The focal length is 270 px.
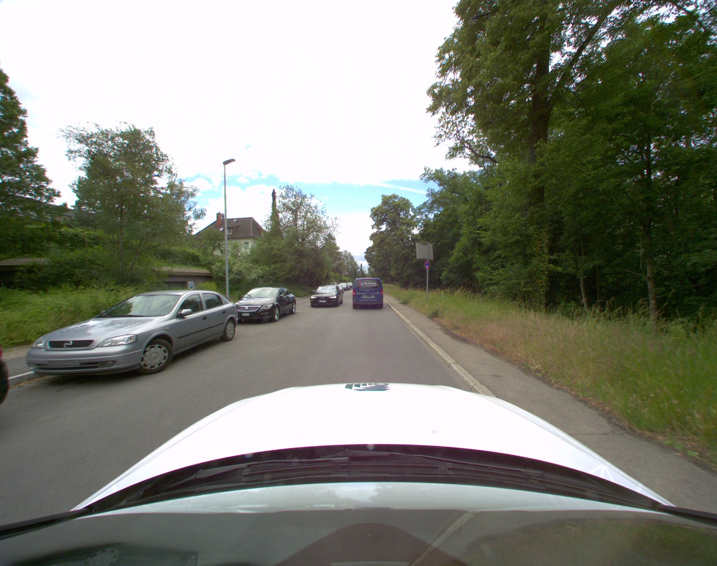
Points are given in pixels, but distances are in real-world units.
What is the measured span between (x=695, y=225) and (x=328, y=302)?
1671 cm

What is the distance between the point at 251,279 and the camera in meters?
28.5

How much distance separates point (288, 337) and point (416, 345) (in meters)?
3.65

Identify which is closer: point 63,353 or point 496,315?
point 63,353

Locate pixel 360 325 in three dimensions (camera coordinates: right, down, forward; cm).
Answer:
(-13, 157, 975)

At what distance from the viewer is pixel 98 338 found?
4165mm

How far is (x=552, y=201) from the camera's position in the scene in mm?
7851

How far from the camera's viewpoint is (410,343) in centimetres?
678

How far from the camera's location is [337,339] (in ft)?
24.4

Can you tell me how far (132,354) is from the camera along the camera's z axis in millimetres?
4308

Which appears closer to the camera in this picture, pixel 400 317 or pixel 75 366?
pixel 75 366

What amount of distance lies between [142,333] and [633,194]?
15291 mm

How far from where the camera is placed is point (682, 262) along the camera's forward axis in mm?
9550

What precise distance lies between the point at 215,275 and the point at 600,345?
1234 inches

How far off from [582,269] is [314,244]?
2705 centimetres

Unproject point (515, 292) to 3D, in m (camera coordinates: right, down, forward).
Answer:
(4.87, 0.34, 8.59)

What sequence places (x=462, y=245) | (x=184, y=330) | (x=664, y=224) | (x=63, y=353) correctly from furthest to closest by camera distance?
(x=462, y=245) > (x=664, y=224) > (x=184, y=330) > (x=63, y=353)

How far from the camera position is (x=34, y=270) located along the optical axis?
46.4ft

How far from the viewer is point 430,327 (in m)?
8.64

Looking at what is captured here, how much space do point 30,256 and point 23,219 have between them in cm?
373

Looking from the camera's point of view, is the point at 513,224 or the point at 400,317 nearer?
the point at 513,224

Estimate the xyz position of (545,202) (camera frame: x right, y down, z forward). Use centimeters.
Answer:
(528, -226, 779)

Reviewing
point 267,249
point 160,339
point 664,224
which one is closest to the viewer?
point 160,339
